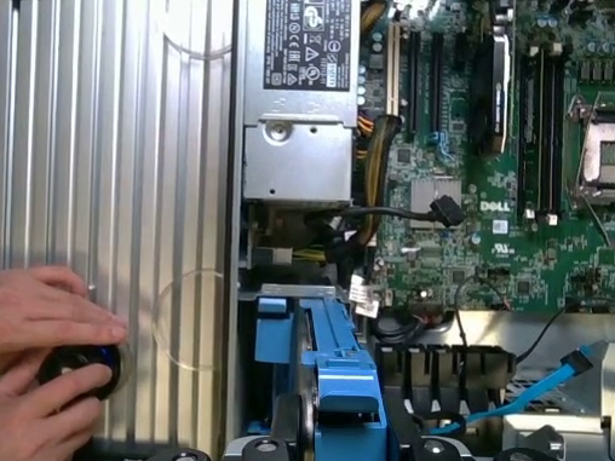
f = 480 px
* **the round black knob located at (84,358) depth:** 40.1 cm
* **depth to the ribbed silver metal panel located at (113,153):** 45.0 cm
* **the surface at (441,90) depth from viewpoint:** 42.4 cm
* **lens-to-surface at (553,355) distance:** 43.8 cm
* **deeper object, the surface at (102,23) vs the surface at (243,343):** the surface at (102,23)
* **Euclidean distance the ribbed silver metal panel located at (113,153) to the round black knob located at (84,358):** 18.9 cm
